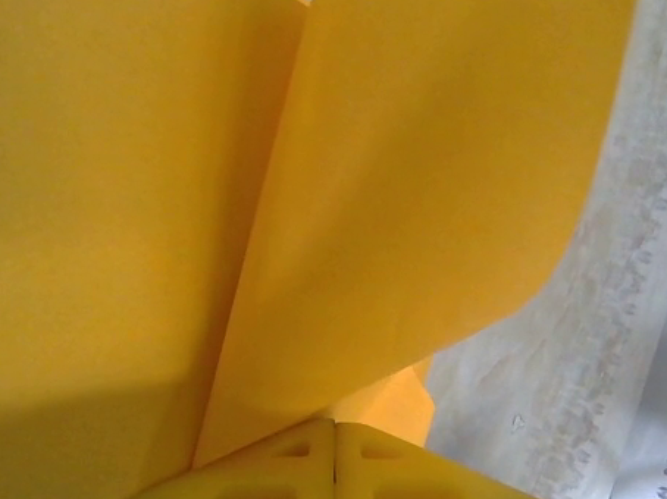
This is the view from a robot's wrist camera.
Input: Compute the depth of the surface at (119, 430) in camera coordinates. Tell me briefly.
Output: It's 6.3 centimeters away.
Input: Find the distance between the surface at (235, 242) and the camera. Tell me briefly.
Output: Somewhere near 7.0 centimeters.
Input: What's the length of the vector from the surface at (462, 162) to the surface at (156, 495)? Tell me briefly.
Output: It comes to 5.4 centimeters.
